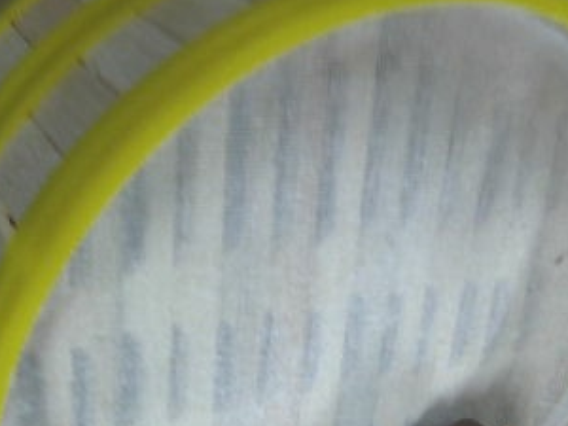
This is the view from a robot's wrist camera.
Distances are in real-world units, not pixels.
Q1. How far is the point at (218, 69) from the point at (16, 17)?
A1. 10.6 cm

Q2. Camera-to-point at (392, 398) range?
A2. 28.7 cm

Q3. For the point at (194, 6) and the point at (16, 17), which is farther from the camera?
A3. the point at (16, 17)

Q4. please estimate depth for the point at (349, 233)
A4. 25.3 cm

Q5. distance camera the point at (218, 69)
A5. 17.6 cm

Q6. From the camera, how far is the point at (383, 91)?
A6. 23.6 cm

Q7. What's the range from the camera to the point at (392, 99)?
A7. 24.0 cm

